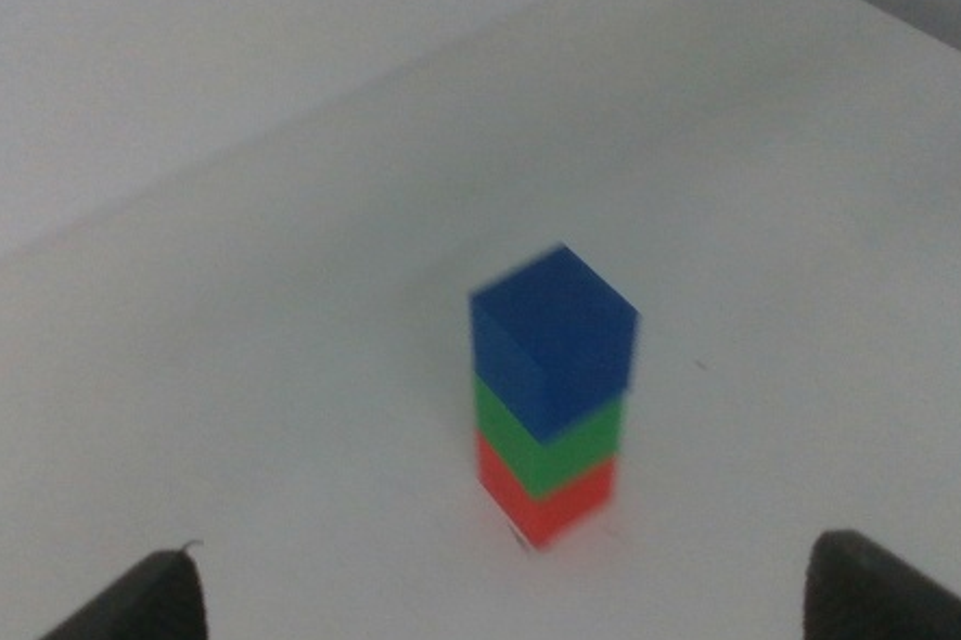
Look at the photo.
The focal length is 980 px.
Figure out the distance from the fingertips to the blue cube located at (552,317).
approx. 282 millimeters
